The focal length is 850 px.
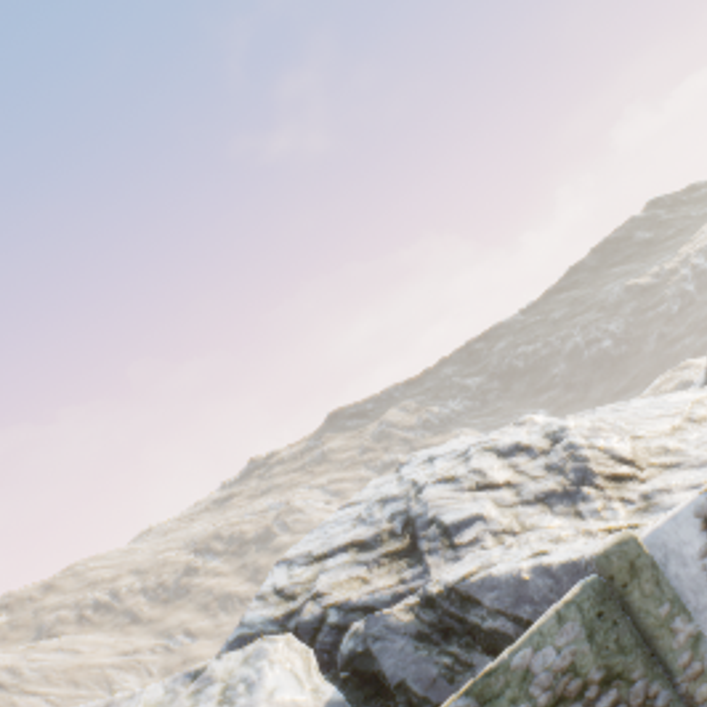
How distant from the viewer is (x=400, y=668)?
45.8ft

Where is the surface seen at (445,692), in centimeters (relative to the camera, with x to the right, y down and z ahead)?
(150, 483, 1326)

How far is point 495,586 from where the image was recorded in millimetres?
13929

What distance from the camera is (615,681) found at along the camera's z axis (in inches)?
431

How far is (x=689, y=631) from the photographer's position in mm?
11023

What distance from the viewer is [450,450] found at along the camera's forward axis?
83.9ft

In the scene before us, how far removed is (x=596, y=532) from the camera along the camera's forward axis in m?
15.1

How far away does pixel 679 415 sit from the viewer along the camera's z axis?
2490 centimetres

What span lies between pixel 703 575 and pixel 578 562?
2421mm

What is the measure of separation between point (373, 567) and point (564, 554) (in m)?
6.75

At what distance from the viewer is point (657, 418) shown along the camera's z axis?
25776mm

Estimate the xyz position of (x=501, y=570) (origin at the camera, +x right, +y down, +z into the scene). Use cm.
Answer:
(249, 337, 1408)

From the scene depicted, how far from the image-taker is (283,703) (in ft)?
46.3
